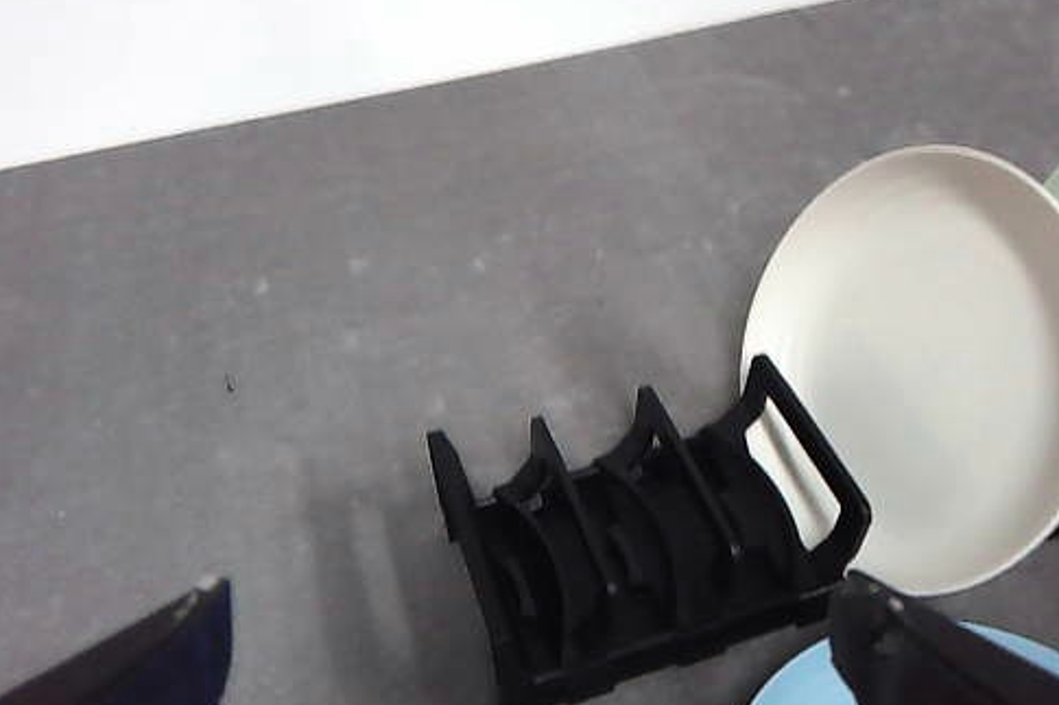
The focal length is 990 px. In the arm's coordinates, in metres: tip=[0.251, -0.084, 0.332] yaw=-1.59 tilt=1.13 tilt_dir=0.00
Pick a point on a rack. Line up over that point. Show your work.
Rack: pixel (638, 546)
Where the gripper would land: below the image
Error right in the image ≈ 0.040 m
Error up in the image ≈ 0.224 m
Image right, in the arm's axes = (cos(yaw), sin(yaw)) = (cos(-1.59), sin(-1.59)) = (-0.019, -1.000)
Image up, in the arm's axes = (-sin(yaw), cos(yaw)) = (1.000, -0.019)
Move = error right × image right + error up × image up = 0.040 × (-0.019, -1.000) + 0.224 × (1.000, -0.019) = (0.223, -0.044) m
Goal = tip + move = (0.251, -0.084) + (0.223, -0.044) = (0.474, -0.128) m
Length of the move = √(0.223² + (-0.044)²) = 0.227 m
Lined up already (within 0.02 m)? 0.227 ≥ 0.02, so no
